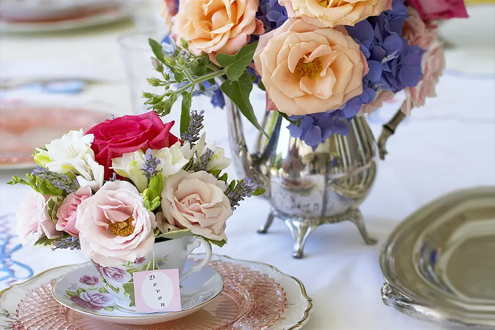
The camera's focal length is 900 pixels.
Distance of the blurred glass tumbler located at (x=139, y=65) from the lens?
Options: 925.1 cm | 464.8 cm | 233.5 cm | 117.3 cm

117.3 cm

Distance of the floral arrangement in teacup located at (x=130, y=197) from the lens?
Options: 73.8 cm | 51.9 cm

73.8 cm

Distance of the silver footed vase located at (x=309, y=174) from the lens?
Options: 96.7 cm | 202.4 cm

96.7 cm

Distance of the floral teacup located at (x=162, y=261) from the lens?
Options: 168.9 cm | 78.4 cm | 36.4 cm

78.4 cm

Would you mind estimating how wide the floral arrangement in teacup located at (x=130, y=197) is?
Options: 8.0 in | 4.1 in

8.0 in

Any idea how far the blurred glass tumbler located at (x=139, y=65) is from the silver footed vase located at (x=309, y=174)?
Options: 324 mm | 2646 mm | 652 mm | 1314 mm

324 mm

